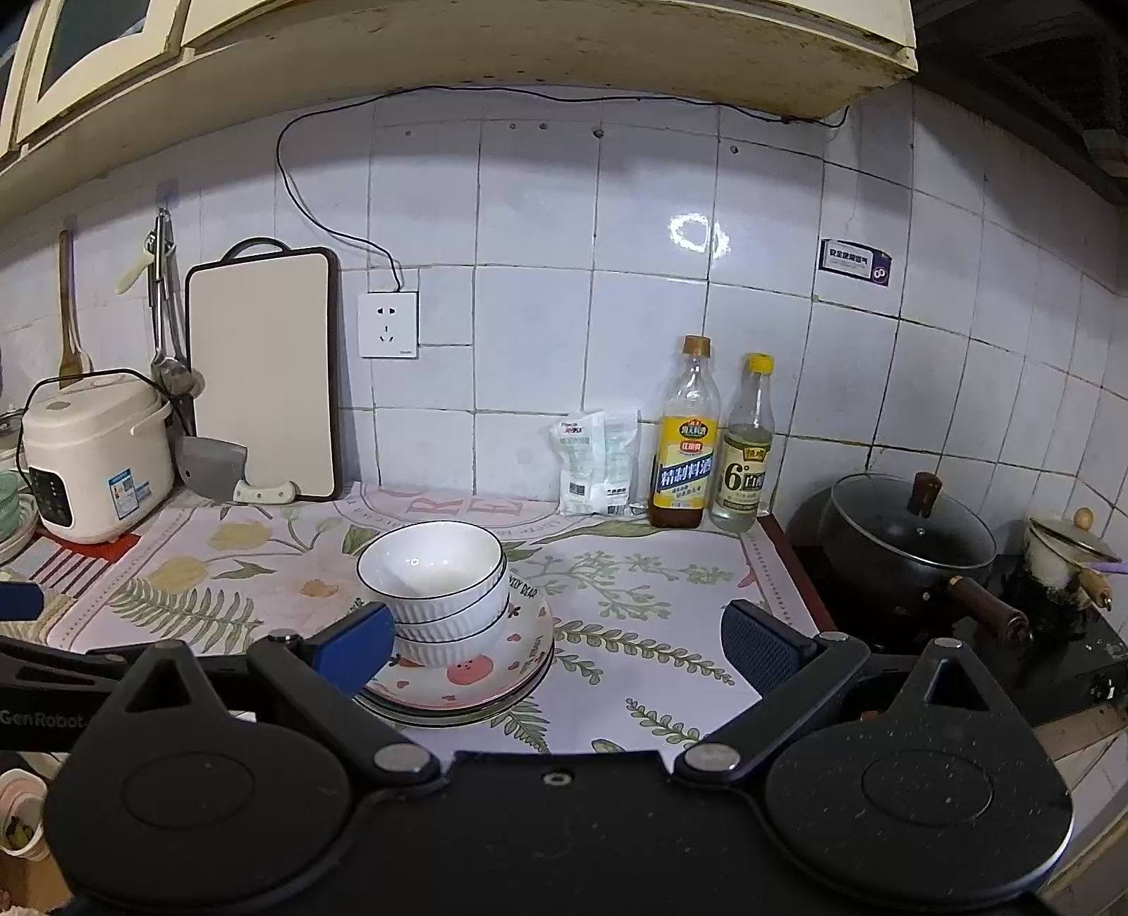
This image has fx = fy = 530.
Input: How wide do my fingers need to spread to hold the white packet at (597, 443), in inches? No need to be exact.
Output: 4 in
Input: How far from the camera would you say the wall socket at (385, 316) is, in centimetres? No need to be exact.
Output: 67 cm
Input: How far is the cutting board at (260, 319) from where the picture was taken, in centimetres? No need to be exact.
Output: 65 cm
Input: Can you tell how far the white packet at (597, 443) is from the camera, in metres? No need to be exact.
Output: 0.72 m
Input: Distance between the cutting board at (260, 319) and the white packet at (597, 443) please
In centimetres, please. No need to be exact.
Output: 53 cm
